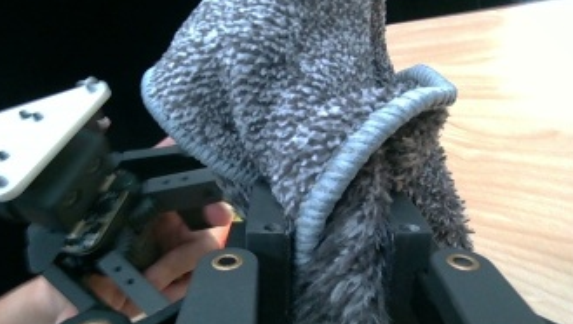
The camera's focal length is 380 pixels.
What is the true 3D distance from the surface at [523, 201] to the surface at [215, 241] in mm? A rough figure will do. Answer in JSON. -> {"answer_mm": 209}
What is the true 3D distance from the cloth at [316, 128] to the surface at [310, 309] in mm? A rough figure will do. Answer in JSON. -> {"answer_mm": 38}
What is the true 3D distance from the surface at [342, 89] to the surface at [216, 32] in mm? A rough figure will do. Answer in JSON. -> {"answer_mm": 32}
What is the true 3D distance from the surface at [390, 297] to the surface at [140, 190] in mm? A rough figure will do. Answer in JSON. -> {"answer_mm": 156}
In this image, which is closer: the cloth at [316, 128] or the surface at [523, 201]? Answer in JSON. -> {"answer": "cloth at [316, 128]"}
